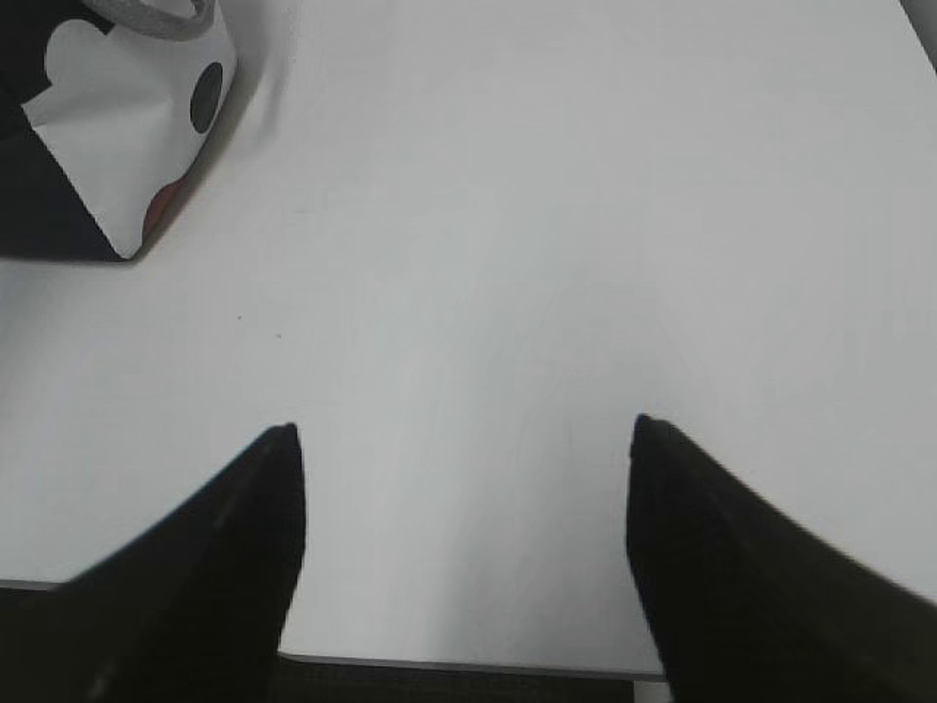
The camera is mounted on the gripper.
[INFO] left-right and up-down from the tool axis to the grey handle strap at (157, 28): Left: 15.5 centimetres; up: 5.8 centimetres.
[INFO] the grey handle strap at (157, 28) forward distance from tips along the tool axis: 31.5 centimetres.
